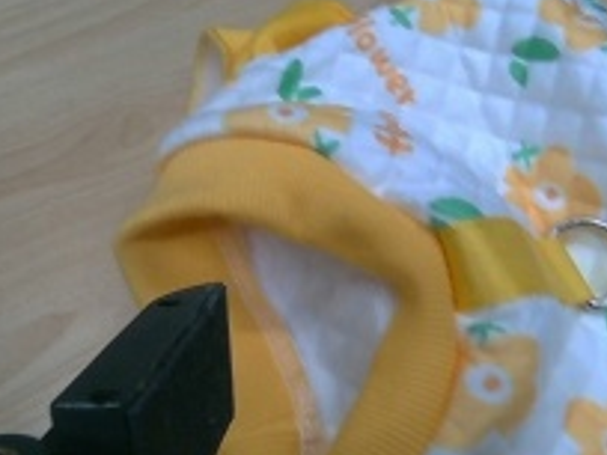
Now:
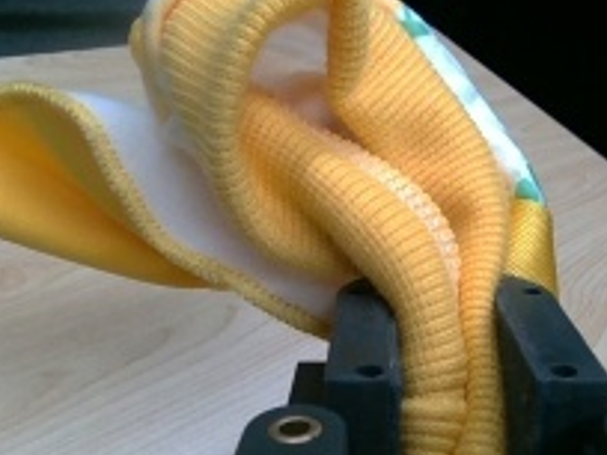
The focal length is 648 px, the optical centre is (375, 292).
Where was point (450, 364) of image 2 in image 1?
moved
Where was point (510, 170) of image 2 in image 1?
moved
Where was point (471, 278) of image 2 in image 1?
moved
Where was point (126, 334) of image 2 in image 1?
hidden
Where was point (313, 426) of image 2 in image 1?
on the gripper
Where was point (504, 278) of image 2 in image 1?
moved
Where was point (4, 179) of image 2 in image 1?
out of view
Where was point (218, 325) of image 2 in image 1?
hidden
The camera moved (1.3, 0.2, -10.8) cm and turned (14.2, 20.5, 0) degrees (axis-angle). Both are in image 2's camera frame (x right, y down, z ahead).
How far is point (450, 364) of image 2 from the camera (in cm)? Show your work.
Match in image 1: it moved, so can't triangulate
Depth ~ 9.1 cm
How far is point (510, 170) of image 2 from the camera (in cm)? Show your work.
Match in image 1: it moved, so can't triangulate
Depth ~ 11.4 cm
